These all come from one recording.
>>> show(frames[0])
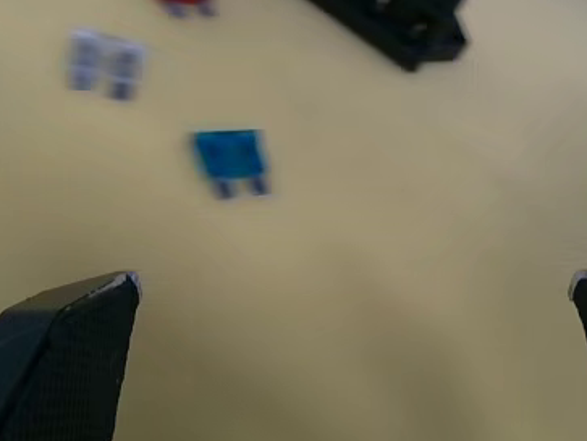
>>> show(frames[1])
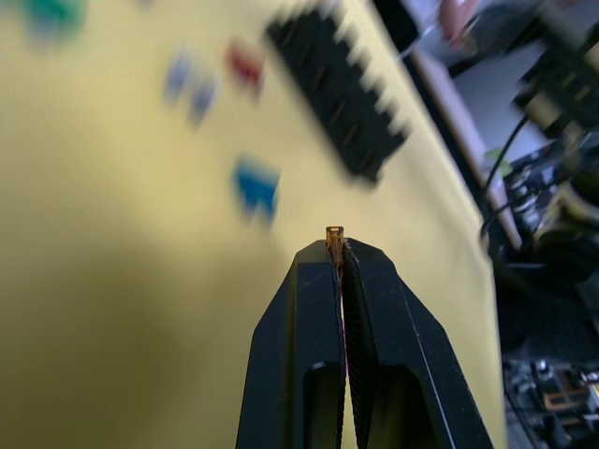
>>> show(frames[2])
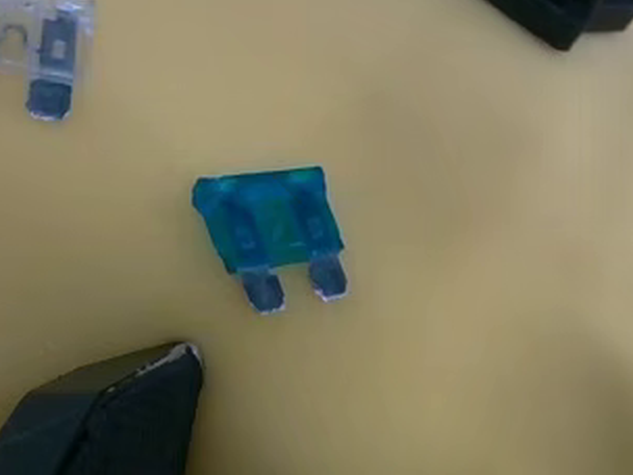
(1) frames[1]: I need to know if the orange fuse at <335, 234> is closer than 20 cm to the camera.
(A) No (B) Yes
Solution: B
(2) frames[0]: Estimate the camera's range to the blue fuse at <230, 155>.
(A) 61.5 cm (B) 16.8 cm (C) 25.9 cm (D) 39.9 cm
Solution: B
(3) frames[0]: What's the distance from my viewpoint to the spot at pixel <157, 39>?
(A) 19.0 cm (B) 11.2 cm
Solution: A
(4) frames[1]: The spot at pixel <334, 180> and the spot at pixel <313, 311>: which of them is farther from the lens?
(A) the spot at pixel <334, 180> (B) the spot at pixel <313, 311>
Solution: A
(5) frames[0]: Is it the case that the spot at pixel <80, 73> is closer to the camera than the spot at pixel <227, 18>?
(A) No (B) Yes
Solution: B
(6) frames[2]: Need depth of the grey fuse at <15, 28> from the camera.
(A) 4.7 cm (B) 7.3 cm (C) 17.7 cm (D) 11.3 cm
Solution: D
